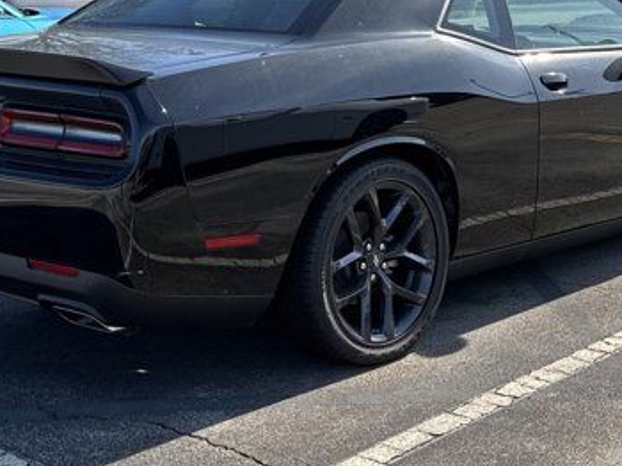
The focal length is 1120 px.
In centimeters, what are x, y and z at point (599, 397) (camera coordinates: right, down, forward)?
(97, 55, 377)

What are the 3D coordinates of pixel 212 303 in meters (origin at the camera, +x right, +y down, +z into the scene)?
(-0.31, 0.22, 3.55)

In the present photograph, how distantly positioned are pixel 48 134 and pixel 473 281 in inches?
92.0

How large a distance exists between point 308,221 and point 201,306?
454mm

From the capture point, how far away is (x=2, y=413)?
3.68m

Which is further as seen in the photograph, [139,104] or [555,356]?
[555,356]

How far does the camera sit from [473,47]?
4.27m

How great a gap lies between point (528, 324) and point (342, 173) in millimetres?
1220

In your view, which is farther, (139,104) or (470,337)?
(470,337)

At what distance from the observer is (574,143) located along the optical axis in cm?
455

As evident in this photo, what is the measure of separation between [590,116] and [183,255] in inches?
80.4

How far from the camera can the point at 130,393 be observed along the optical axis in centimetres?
384

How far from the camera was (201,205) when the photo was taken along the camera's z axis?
3356 millimetres

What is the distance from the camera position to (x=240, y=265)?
11.6 ft

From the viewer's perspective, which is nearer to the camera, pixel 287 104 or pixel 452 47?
pixel 287 104

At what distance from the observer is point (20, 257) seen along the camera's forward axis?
3.52 metres

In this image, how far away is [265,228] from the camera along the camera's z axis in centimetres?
353

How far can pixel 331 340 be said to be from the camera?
3833mm

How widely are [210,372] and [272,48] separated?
3.85 feet

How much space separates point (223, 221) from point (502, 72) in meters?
1.45

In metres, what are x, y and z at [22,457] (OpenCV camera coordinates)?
(-0.85, 0.66, 3.36)
